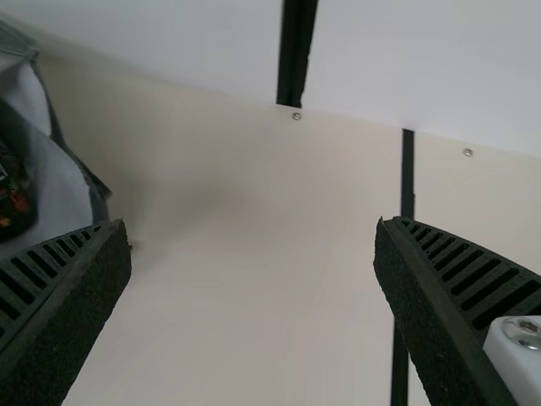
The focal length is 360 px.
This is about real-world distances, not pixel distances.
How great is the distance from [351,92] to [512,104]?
20.9cm

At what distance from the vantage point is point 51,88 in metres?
0.537

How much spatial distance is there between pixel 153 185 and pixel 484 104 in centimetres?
44.9

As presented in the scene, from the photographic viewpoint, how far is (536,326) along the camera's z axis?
6.0cm

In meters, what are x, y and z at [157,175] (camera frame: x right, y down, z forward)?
(-0.147, -0.036, 0.468)

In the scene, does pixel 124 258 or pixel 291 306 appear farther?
pixel 291 306

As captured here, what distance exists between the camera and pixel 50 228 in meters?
0.403

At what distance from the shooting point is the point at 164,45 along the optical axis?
50.6 centimetres

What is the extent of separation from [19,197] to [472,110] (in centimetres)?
57.2

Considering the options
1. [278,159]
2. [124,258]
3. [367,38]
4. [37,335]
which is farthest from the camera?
[278,159]

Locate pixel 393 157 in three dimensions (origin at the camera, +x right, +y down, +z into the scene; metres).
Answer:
(0.174, -0.064, 0.502)

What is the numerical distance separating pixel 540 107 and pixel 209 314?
1.592ft

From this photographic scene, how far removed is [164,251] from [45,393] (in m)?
0.354

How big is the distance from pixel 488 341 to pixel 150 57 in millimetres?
568

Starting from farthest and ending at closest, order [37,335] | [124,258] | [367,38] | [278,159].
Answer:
[278,159]
[367,38]
[124,258]
[37,335]

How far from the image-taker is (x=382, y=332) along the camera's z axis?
0.379 meters

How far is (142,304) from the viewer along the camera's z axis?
15.10 inches

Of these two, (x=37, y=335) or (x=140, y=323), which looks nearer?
(x=37, y=335)

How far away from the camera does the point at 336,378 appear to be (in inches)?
13.95

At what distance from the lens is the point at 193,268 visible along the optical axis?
1.332 ft

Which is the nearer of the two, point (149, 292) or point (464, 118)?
point (149, 292)

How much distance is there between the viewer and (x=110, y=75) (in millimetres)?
558

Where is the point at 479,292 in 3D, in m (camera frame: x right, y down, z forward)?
(0.045, 0.019, 0.075)
